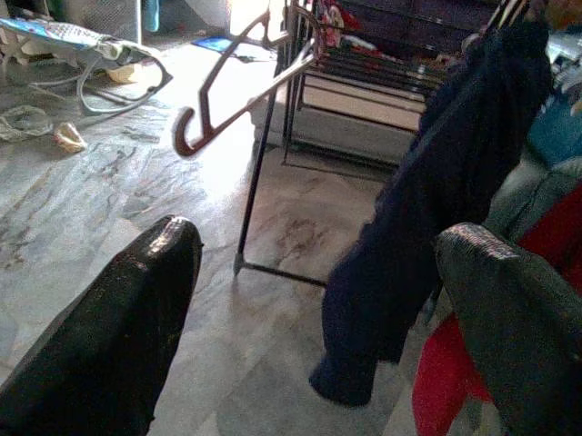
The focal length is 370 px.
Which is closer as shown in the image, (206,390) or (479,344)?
(479,344)

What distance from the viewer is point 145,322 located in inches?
2.65

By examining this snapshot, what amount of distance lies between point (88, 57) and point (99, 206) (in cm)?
69.3

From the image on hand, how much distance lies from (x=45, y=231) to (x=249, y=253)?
552 millimetres

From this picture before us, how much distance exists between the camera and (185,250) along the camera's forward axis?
87 mm

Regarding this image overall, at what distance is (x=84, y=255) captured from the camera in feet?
3.129

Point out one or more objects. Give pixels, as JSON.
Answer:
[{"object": "hanger", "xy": [241, 86]}, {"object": "black clothes rack", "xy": [260, 152]}, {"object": "dark blue garment", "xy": [428, 200]}]

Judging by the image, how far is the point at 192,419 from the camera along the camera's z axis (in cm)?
70.2

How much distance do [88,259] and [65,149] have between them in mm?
576

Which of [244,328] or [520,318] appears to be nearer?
[520,318]

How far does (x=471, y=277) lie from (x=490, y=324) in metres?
0.011

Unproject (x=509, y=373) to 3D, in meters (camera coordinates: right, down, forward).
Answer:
(0.042, 0.031, 0.071)

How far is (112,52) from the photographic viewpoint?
1464mm

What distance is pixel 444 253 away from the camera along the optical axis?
0.098 m

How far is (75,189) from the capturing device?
115.1cm

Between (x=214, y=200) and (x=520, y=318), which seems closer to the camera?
(x=520, y=318)

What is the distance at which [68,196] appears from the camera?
44.09 inches

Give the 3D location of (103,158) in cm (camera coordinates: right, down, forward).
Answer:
(-66.8, -19.9, 130.5)
